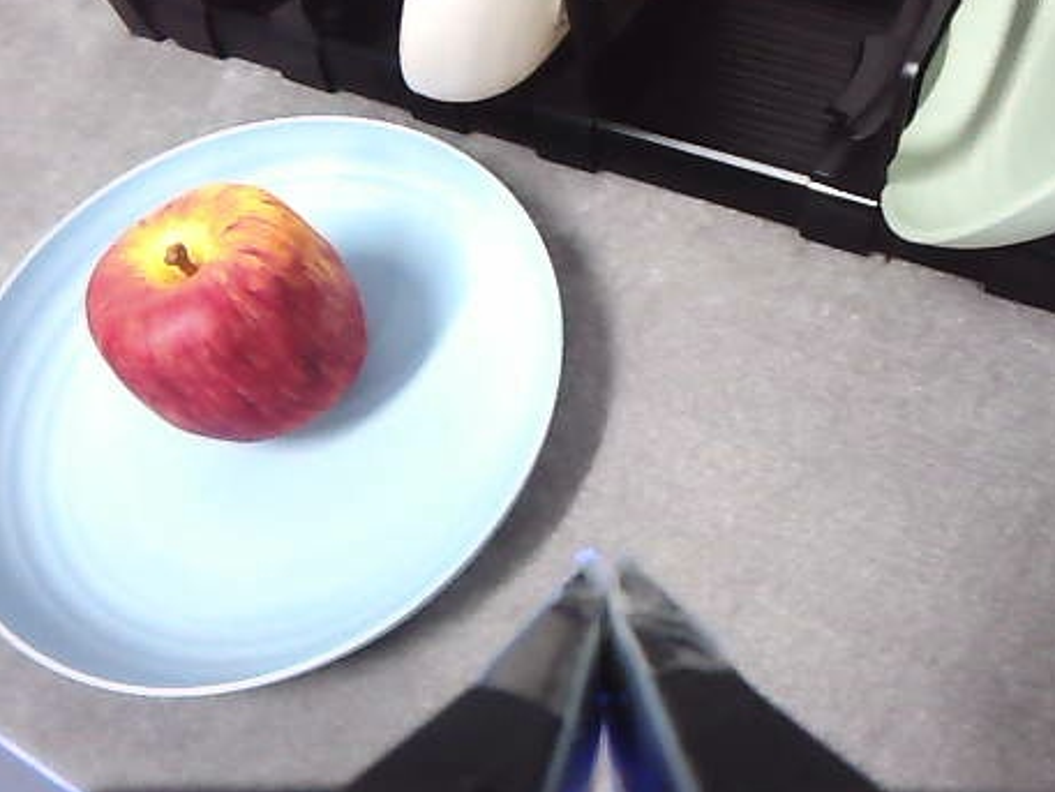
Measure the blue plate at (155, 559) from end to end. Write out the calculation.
True size: about 19.8 cm
Edge pixels: (13, 644), (485, 172)
Apparent size = sqrt((485 - 13)^2 + (644 - 172)^2) = 668 px
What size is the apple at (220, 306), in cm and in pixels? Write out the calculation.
True size: about 7.4 cm
Edge pixels: (137, 223), (324, 411)
Apparent size = sqrt((324 - 137)^2 + (411 - 223)^2) = 265 px
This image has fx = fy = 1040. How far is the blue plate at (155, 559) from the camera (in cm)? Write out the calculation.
Distance = focal length * true size / apparent size = 1040 * 19.8 / 668 = 30.8 cm
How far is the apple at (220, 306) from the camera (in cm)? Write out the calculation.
Distance = focal length * true size / apparent size = 1040 * 7.4 / 265 = 29.0 cm
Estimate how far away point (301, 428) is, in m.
0.334
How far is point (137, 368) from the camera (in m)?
0.281
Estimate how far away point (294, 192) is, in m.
0.374
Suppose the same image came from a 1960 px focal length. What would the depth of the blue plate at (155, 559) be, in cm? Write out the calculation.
Distance = focal length * true size / apparent size = 1960 * 19.8 / 668 = 58.1 cm
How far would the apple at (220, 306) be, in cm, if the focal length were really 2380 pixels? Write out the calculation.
Distance = focal length * true size / apparent size = 2380 * 7.4 / 265 = 66.5 cm
